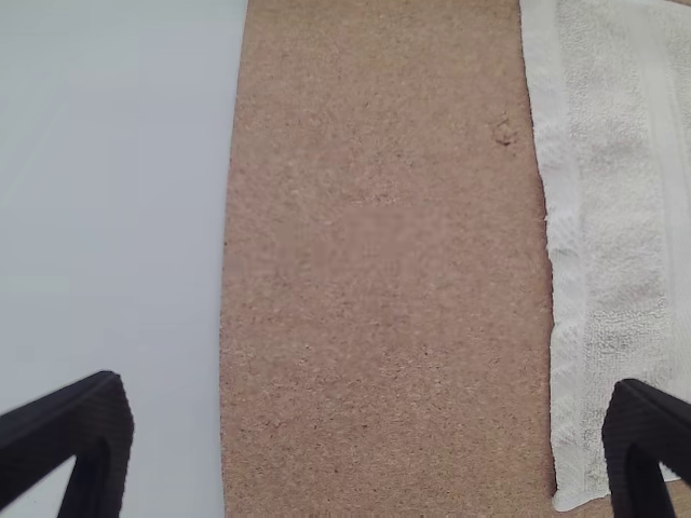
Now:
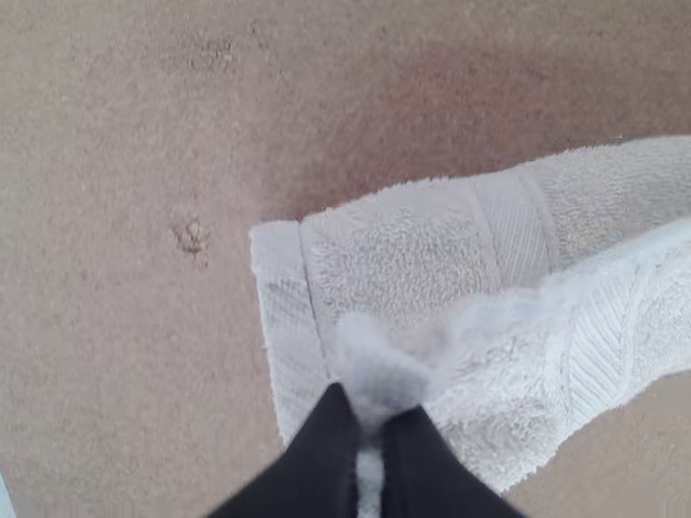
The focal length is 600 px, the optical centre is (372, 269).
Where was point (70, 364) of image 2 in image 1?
[370, 238]
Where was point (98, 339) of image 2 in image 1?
[408, 213]
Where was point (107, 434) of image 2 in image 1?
[398, 314]
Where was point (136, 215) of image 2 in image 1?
[455, 110]
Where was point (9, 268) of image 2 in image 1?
[306, 143]
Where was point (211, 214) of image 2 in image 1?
[518, 117]
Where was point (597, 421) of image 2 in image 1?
out of view
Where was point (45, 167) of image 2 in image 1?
[362, 63]
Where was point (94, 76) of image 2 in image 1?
[411, 5]
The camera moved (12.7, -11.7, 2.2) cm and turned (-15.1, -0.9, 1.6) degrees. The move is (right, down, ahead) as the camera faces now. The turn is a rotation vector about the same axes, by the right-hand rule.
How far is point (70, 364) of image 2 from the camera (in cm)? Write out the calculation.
Same point in image 1: (370, 238)
Lens distortion: too large to triangulate
Depth by eye: about 21.5 cm
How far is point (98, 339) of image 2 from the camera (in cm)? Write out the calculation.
Same point in image 1: (408, 213)
Lens distortion: too large to triangulate
Depth by eye: about 21.4 cm
